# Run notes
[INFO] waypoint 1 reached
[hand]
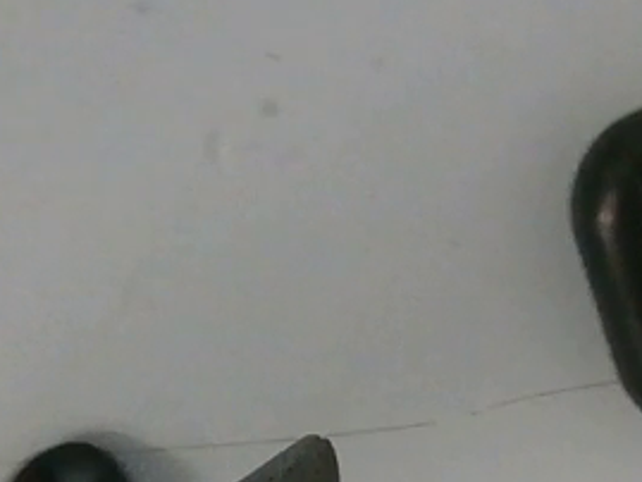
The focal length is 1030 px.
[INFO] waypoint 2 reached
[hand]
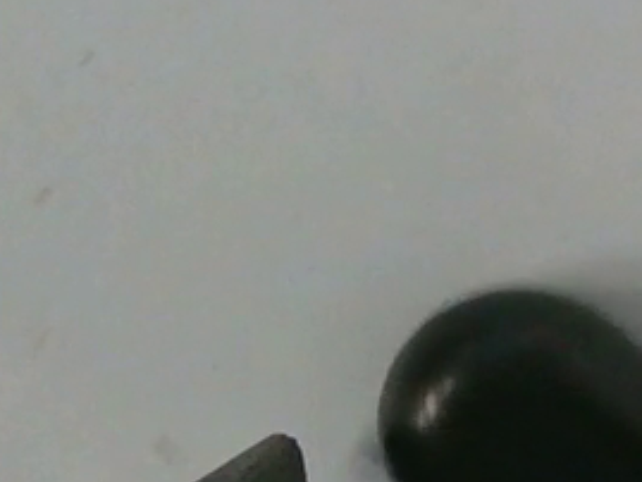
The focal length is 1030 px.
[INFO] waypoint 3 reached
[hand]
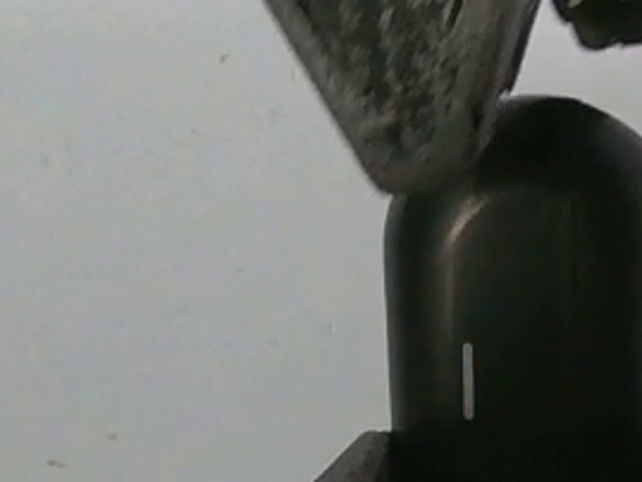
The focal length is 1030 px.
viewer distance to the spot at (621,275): 120 millimeters.
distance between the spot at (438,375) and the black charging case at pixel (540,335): 14 millimeters.
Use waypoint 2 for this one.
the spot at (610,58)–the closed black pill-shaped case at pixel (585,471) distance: 59 millimeters.
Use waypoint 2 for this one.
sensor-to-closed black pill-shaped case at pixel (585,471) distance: 133 millimeters.
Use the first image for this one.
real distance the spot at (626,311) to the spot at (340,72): 73 millimeters.
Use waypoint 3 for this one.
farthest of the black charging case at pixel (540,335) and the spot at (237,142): The spot at (237,142).
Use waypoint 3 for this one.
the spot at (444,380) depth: 125 millimeters.
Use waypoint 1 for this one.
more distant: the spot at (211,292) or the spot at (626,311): The spot at (211,292).
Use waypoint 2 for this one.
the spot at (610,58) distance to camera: 145 millimeters.
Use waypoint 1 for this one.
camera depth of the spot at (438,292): 214 millimeters.
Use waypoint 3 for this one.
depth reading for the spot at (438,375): 125 millimeters.
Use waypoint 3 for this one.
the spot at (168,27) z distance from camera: 363 millimeters.
